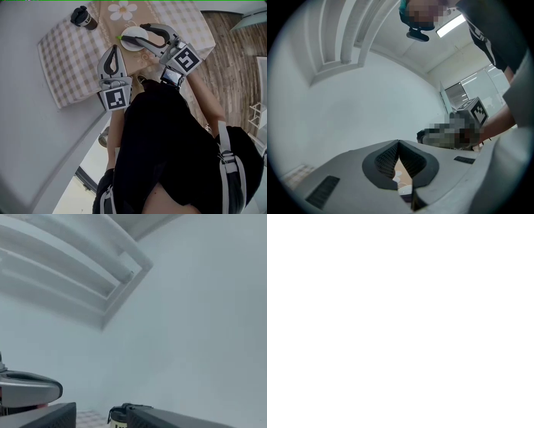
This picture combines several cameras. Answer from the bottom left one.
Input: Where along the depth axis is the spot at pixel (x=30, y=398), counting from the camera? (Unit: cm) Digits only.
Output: 7.8
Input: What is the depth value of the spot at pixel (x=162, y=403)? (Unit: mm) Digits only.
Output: 482
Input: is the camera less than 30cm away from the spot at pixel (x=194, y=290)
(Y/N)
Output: N.
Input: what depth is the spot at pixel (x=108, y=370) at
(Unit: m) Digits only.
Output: 0.781
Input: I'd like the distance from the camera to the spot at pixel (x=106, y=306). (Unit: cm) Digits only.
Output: 111.6
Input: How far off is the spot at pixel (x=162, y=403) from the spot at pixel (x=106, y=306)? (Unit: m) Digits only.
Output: 0.925
